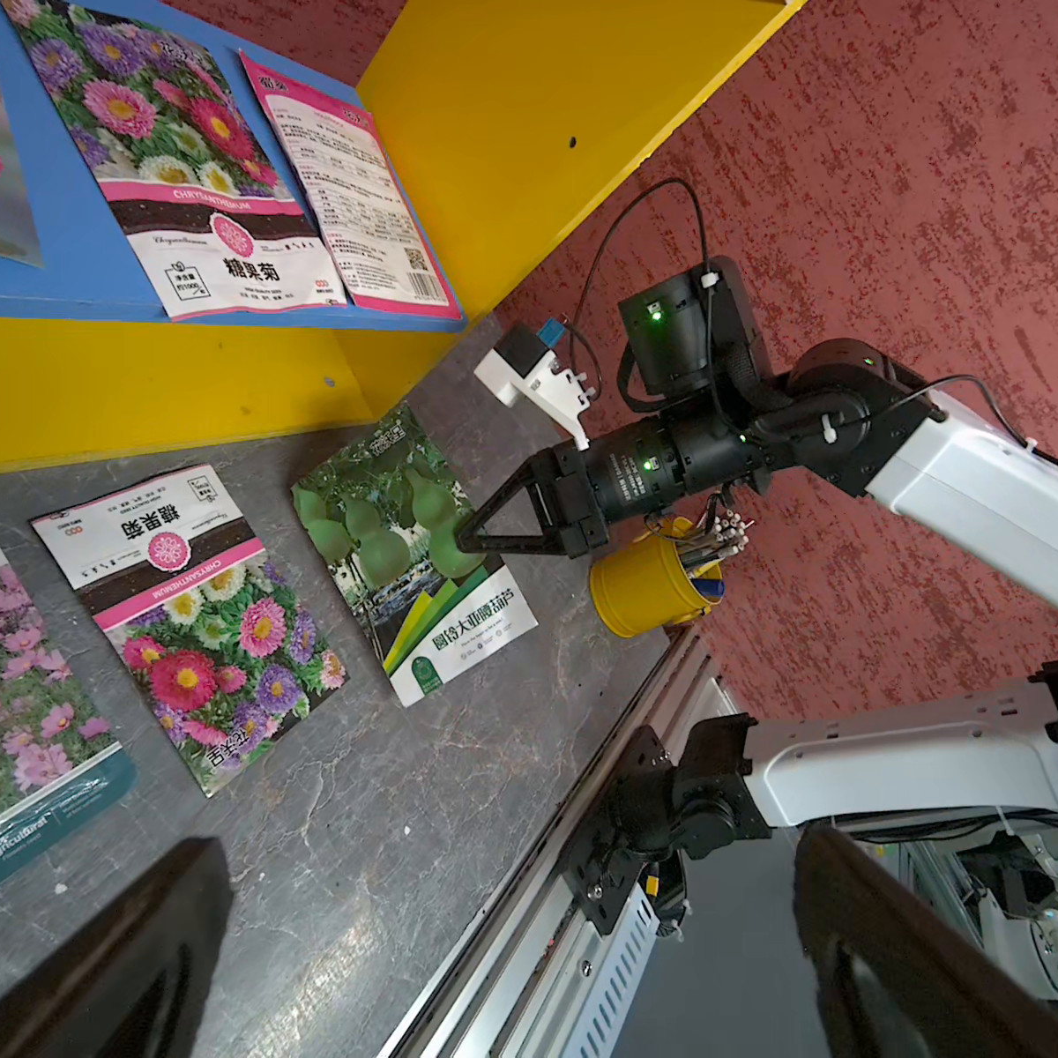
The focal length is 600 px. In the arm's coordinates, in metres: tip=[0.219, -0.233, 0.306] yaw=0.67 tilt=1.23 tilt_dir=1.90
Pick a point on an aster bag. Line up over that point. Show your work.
Aster bag: pixel (177, 582)
Going straight down, the gripper lands at: (67, 944)
Gap right in the image ≈ -0.007 m, ignoring height (the point only appears right of the landing spot because of the viewpoint)
Gap up in the image ≈ 0.175 m
Image right, in the arm's axes = (cos(yaw), sin(yaw)) = (cos(0.67), sin(0.67)) = (0.784, 0.621)
Image up, in the arm's axes = (-sin(yaw), cos(yaw)) = (-0.621, 0.784)
Move = gap right × image right + gap up × image up = -0.007 × (0.784, 0.621) + 0.175 × (-0.621, 0.784) = (-0.114, 0.133) m
Goal = tip + move = (0.219, -0.233) + (-0.114, 0.133) = (0.105, -0.100) m
Distance to move = √((-0.114)² + 0.133²) = 0.175 m
Lined up before the move (within 0.02 m)? 0.175 ≥ 0.02, so no
